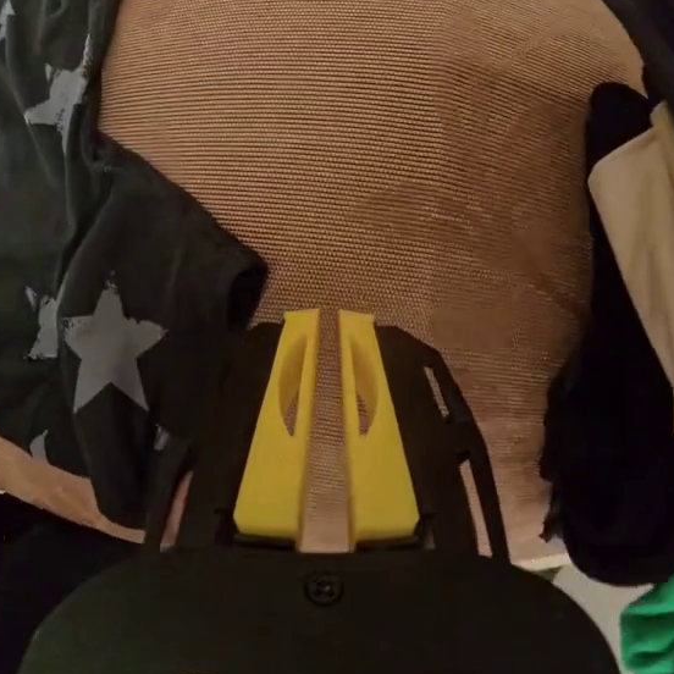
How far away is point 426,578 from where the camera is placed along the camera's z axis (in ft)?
0.155

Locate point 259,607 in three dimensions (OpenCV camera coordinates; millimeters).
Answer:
(-11, 42, 43)

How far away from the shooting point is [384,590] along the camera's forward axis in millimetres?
46

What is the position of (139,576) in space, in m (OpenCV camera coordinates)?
(-0.032, 0.041, 0.043)

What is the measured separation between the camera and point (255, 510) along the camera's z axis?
6.2 cm

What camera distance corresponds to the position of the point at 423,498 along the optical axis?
0.066m

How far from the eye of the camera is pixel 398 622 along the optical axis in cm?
4.1

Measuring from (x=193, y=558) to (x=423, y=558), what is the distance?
38 millimetres

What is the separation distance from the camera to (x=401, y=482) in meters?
0.068

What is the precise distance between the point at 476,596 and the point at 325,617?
0.025 meters

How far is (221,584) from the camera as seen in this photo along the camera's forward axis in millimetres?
45

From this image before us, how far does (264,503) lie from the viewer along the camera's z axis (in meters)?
0.063

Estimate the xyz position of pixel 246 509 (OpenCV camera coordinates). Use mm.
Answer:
(-18, 34, 62)

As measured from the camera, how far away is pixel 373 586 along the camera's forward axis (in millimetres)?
46
